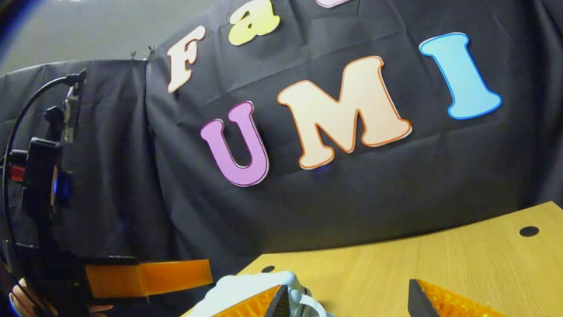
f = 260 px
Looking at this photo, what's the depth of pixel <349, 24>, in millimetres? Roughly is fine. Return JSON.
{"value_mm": 722}
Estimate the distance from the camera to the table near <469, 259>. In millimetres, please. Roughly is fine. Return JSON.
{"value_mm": 413}
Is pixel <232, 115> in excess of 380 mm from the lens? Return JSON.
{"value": true}
